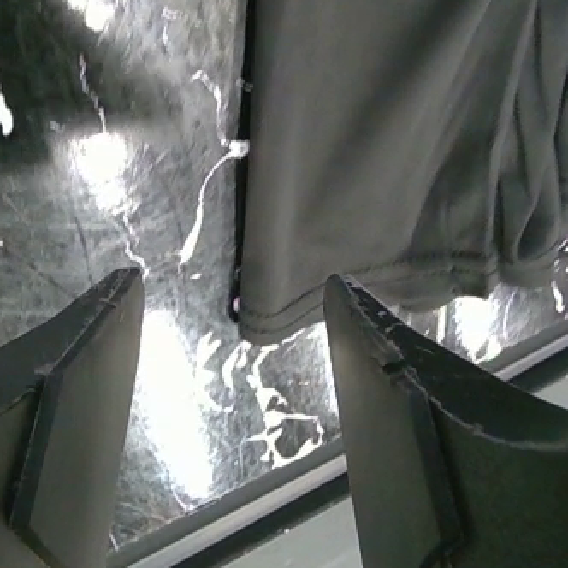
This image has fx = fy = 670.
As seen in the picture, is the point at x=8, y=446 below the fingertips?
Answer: yes
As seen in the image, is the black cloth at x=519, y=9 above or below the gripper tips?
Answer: above
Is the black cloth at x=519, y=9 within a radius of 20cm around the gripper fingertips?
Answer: yes
